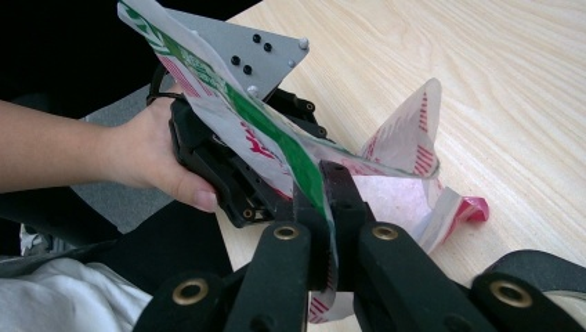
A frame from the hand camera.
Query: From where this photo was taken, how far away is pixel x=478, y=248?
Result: 7.8 in
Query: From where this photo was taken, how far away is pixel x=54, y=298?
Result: 10.1 in
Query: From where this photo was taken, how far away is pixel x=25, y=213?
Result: 13.9 in
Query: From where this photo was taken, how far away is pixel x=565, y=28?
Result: 10.1 in
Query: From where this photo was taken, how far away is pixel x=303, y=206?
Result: 3.3 in
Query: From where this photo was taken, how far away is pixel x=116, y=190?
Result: 48.0 in
